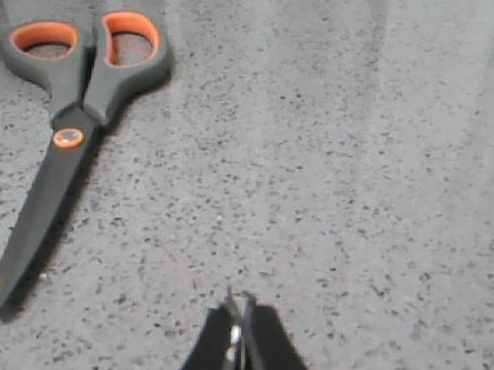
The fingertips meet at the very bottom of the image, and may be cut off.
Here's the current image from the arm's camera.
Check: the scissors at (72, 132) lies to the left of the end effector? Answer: yes
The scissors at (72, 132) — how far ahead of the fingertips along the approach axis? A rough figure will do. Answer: ~10 centimetres
